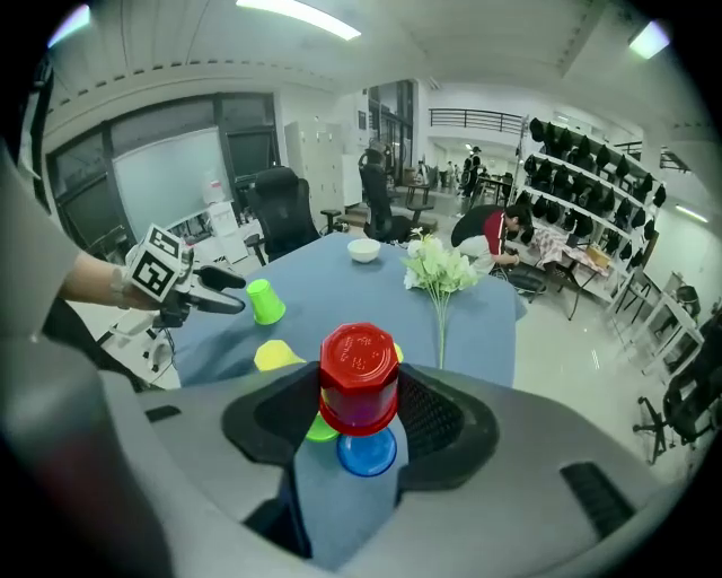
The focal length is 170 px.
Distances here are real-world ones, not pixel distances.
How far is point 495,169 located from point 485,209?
3.89 meters

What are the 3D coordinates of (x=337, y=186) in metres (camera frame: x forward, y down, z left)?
(2.945, -1.793, 0.424)

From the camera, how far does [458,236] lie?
156.8 centimetres

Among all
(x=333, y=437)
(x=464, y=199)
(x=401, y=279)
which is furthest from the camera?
(x=464, y=199)

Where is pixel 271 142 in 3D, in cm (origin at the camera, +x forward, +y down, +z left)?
(225.8, -241.8, 154.6)

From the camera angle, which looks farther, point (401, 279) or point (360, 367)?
point (401, 279)

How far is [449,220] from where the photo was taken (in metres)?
2.95

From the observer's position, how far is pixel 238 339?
0.980 ft

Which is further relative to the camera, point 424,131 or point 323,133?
point 424,131

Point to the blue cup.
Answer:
[369,453]

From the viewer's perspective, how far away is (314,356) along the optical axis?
27.6 centimetres

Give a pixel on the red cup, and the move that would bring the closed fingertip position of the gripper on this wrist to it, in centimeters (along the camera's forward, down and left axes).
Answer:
(359, 378), offset (-2.1, 0.0, -0.6)

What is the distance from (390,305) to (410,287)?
2.96 inches

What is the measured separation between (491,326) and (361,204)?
3.72 meters

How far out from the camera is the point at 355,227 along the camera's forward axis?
2.92 meters

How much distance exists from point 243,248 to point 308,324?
8.182 ft

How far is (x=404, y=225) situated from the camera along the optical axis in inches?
58.76

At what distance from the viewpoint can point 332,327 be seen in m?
0.33

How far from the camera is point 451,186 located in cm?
392.9
